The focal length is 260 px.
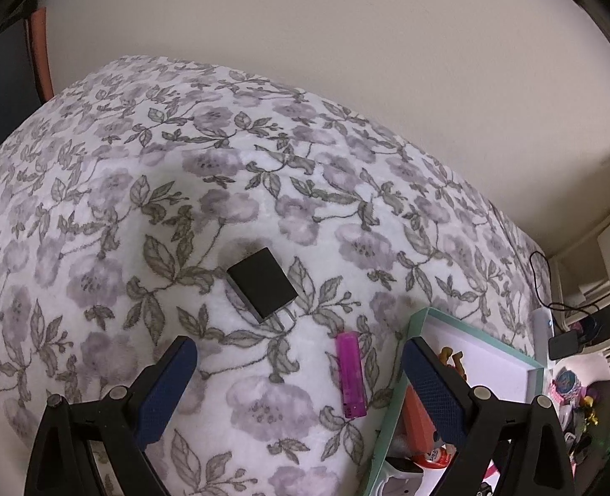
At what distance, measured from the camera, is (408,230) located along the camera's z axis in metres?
0.309

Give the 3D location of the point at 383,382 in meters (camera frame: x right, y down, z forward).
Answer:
(0.078, 0.130, 0.219)

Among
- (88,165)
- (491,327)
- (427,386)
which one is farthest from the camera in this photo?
(491,327)

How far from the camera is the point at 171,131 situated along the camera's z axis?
0.314 m

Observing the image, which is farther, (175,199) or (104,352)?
(175,199)

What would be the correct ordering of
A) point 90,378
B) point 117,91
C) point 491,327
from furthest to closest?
point 117,91 → point 491,327 → point 90,378

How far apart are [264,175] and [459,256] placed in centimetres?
29.3

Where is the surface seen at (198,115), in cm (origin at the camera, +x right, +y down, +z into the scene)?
(-16.5, -21.2, 34.3)

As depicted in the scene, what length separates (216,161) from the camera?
0.291 metres

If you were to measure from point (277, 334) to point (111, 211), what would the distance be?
229mm

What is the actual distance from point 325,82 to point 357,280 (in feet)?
1.296

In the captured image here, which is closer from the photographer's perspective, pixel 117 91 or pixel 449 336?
pixel 449 336

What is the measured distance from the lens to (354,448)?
0.590ft

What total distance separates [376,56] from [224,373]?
1.731 feet

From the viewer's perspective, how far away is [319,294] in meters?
0.249

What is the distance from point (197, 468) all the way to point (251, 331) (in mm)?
136

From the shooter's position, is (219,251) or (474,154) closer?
(219,251)

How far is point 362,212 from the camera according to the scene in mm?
312

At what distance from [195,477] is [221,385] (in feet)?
0.303

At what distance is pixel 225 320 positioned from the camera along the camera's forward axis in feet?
0.699

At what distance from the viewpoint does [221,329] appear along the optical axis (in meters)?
0.208

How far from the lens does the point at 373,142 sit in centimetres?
40.6

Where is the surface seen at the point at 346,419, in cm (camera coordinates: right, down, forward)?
(3.9, 15.3, 19.4)
